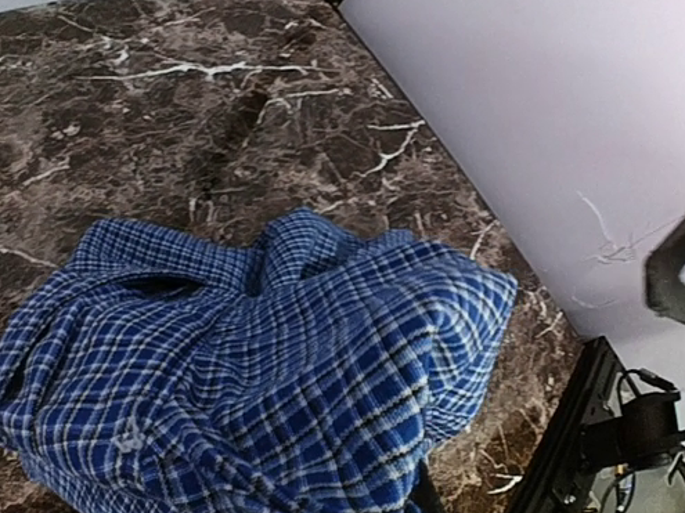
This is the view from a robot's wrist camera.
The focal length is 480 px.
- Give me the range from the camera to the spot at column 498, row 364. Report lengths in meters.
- Around 0.520 m
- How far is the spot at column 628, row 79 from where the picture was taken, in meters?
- Around 0.494 m
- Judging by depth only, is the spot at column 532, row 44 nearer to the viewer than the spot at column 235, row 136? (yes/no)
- No
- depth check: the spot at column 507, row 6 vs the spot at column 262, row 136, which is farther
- The spot at column 507, row 6
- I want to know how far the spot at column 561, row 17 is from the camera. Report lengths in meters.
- Around 0.517 m
